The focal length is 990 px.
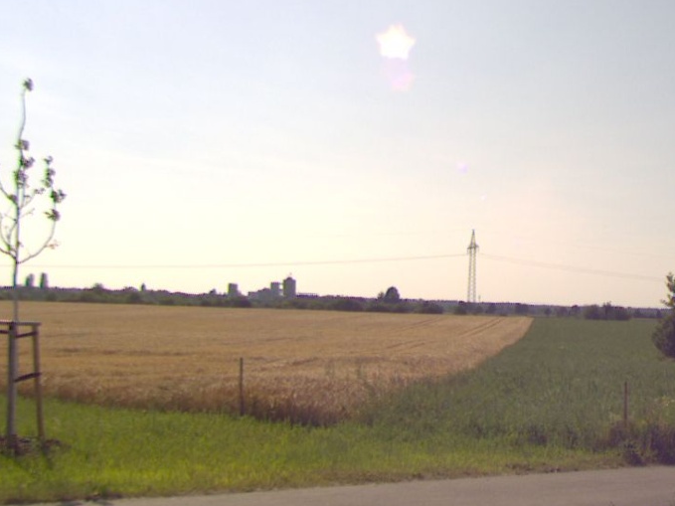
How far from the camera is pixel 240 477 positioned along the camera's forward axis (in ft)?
39.9

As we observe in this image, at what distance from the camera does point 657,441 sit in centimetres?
1564

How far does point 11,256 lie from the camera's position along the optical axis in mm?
15336

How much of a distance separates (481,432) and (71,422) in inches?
271

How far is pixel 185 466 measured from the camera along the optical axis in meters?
13.1

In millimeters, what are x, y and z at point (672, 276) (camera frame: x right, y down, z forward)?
(25572, 1656, 72795)

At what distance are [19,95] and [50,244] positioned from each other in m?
2.16

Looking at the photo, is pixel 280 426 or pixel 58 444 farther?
pixel 280 426

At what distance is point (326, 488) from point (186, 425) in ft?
23.8

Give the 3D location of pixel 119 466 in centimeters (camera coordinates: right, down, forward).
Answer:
(-267, 264, 1338)

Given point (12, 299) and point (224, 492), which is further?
point (12, 299)

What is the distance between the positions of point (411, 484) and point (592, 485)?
2313 millimetres

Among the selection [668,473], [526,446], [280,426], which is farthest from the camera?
[280,426]

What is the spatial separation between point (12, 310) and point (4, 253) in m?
0.80

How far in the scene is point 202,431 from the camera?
695 inches

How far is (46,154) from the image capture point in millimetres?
15305

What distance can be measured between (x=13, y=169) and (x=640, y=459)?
10.0 m

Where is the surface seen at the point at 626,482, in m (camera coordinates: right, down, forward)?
(3.80, 2.94, 12.56)

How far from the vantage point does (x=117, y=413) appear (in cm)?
2009

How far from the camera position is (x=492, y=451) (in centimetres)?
1562

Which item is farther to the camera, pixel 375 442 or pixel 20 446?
pixel 375 442

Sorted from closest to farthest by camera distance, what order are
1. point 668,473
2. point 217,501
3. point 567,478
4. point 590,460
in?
point 217,501 → point 567,478 → point 668,473 → point 590,460

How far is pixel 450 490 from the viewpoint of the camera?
453 inches
